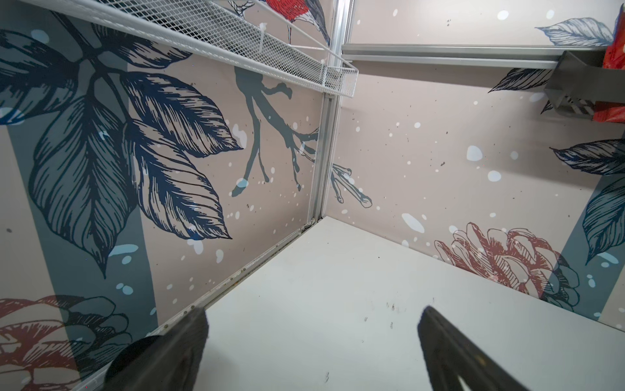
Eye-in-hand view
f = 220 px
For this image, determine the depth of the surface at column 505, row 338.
34.7 centimetres

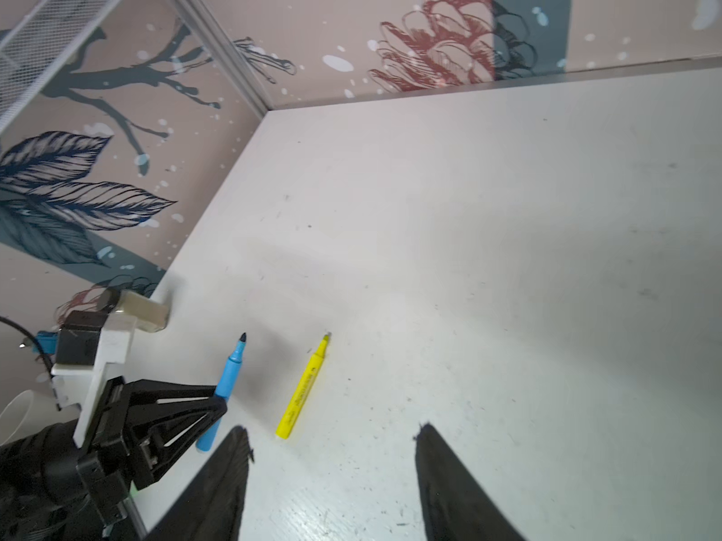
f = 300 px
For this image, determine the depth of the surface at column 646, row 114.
34.1 centimetres

